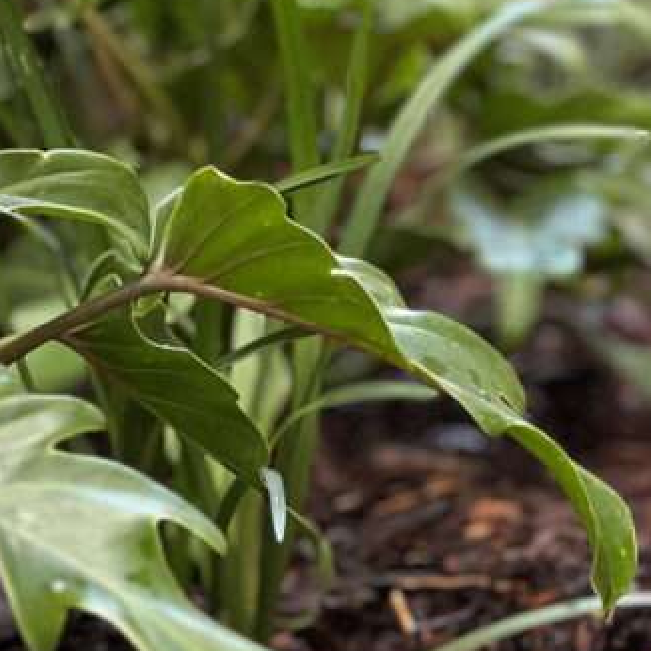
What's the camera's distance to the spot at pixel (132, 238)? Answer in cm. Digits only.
100.0
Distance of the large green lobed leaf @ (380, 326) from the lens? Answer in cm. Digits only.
98.4
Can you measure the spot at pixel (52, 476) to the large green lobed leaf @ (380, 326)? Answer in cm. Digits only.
10.3
